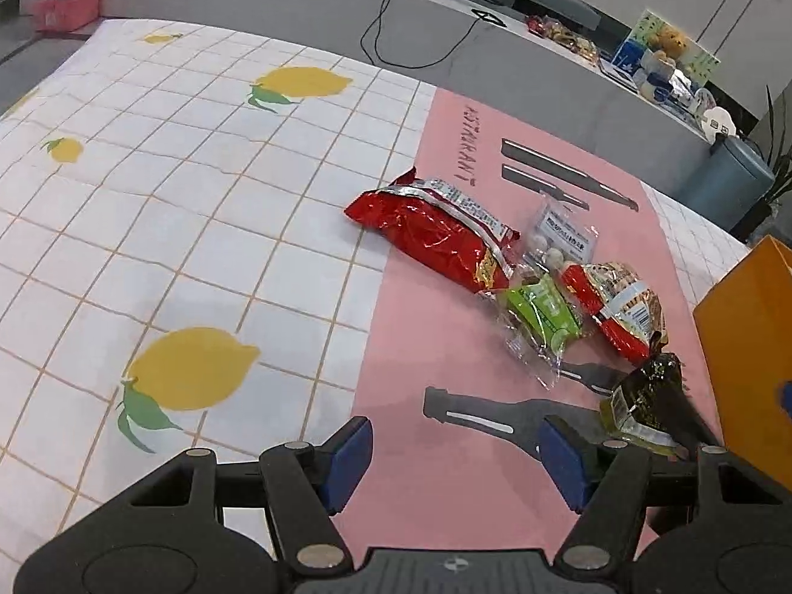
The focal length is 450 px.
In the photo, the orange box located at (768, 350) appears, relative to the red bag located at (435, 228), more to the right.
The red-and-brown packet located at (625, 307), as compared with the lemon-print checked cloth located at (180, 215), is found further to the right in the image.
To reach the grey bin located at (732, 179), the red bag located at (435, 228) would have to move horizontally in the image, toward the right.
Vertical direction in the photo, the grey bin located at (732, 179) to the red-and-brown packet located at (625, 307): down.
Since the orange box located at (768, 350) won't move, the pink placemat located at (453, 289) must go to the right in the image to meet it.
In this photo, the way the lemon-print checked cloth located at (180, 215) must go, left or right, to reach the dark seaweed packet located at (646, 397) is right.
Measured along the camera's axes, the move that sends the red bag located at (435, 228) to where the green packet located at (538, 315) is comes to 6.0 centimeters right, 5.5 centimeters down and 3.0 centimeters back.
